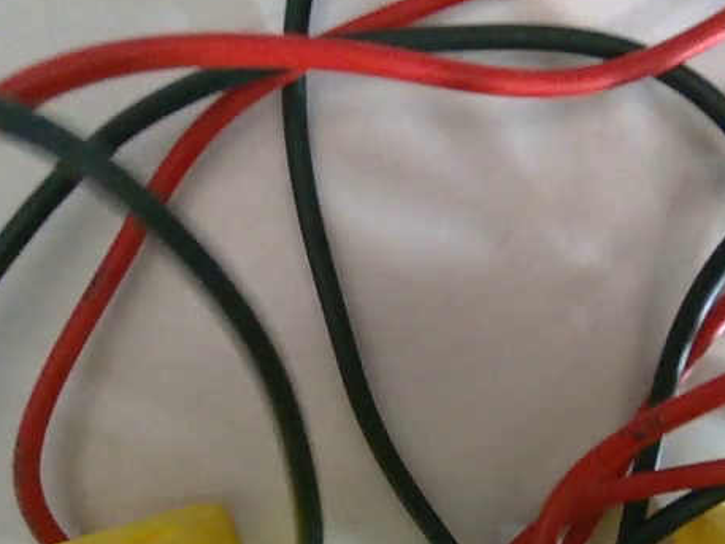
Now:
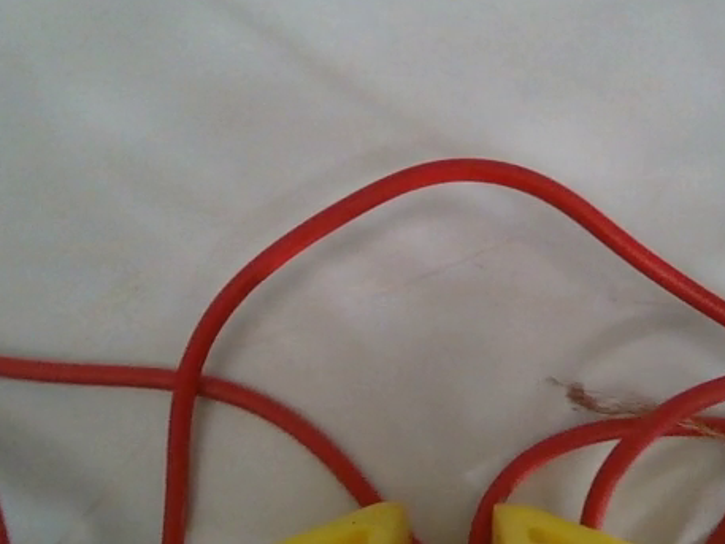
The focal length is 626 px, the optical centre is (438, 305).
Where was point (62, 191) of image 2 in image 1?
out of view
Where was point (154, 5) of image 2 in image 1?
out of view
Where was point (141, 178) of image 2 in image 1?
out of view
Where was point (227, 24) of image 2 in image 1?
out of view
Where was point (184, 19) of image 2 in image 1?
out of view
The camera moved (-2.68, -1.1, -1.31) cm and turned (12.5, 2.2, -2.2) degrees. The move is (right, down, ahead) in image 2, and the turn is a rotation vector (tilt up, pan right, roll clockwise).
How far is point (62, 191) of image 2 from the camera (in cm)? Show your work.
Same point in image 1: out of view, so can't triangulate
Estimated depth ≈ 9.8 cm
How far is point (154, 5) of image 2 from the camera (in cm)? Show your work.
Same point in image 1: out of view, so can't triangulate
Estimated depth ≈ 10.0 cm
